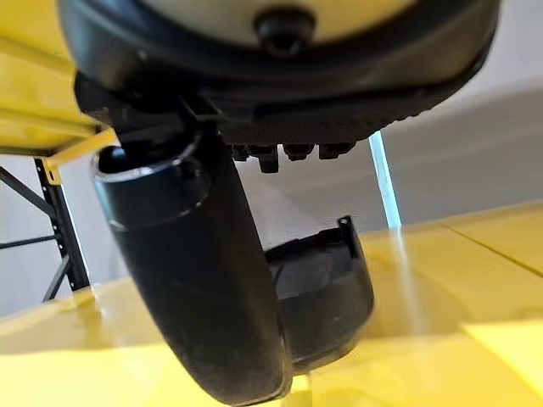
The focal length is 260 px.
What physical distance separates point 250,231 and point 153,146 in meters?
0.031

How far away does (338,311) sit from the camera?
144 mm

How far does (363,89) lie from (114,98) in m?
0.051

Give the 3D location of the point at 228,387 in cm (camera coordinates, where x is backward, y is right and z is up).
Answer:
(-7.3, -1.2, -5.0)

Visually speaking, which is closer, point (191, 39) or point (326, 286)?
point (191, 39)

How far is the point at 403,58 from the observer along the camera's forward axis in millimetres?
46

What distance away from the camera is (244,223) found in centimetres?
6.7

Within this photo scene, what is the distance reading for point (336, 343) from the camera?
0.459 ft

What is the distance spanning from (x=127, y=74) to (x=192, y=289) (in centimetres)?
4.7

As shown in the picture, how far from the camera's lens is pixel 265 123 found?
6.3 cm

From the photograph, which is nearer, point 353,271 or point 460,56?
point 460,56

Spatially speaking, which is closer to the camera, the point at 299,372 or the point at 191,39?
the point at 191,39

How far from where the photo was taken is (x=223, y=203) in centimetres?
6.1

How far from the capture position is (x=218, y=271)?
62mm

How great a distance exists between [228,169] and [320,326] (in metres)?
0.108

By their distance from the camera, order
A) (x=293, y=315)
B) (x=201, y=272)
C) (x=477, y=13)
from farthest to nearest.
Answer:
(x=293, y=315)
(x=201, y=272)
(x=477, y=13)

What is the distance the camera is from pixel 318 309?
0.451 feet

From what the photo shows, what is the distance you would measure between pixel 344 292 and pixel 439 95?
0.119 m

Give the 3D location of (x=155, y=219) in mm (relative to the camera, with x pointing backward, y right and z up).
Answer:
(-54, -24, -1)

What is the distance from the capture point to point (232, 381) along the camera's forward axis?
73 mm

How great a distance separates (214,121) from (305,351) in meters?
0.121

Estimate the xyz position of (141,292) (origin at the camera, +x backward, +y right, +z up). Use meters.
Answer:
(-0.062, -0.031, -0.019)

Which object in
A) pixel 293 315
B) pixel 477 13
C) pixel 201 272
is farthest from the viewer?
pixel 293 315
